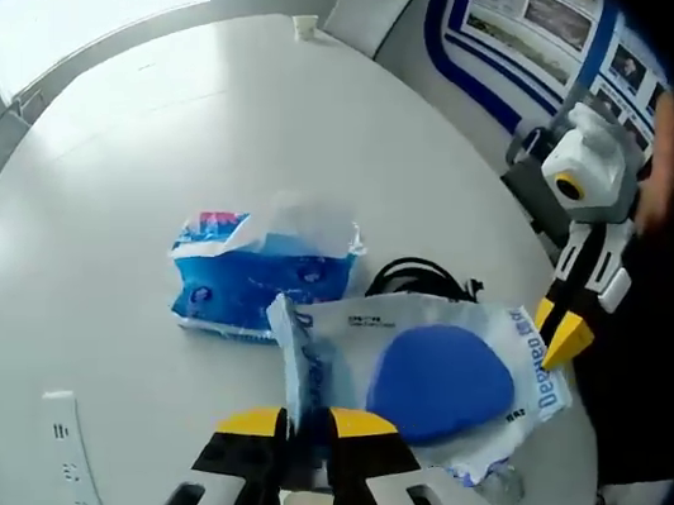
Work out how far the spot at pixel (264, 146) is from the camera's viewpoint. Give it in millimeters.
Somewhere near 318 mm.

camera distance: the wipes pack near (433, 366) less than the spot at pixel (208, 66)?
Yes.

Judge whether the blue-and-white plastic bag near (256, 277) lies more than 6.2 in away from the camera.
Yes.

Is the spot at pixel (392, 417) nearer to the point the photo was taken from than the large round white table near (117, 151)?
Yes.

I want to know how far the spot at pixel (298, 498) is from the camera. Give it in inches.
Close to 5.4 in.

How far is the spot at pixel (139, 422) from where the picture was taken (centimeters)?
It's roughly 15.2 cm from the lens.

